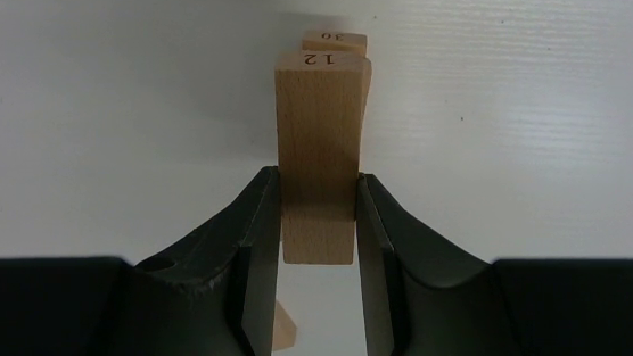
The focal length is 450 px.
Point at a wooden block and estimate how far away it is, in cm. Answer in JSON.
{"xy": [318, 82], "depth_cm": 12.5}
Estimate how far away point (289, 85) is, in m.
0.13
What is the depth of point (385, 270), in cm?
7.3
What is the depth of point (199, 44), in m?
0.22
